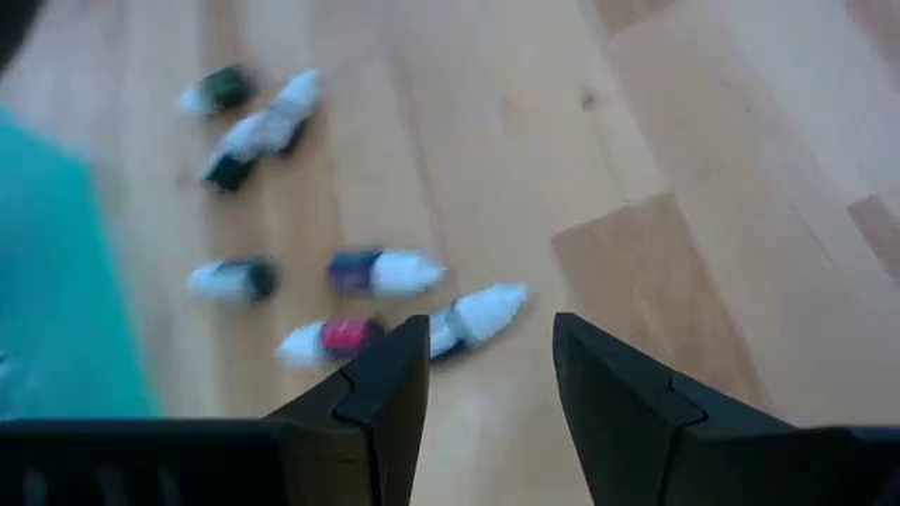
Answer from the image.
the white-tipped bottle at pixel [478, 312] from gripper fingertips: 5.4 centimeters
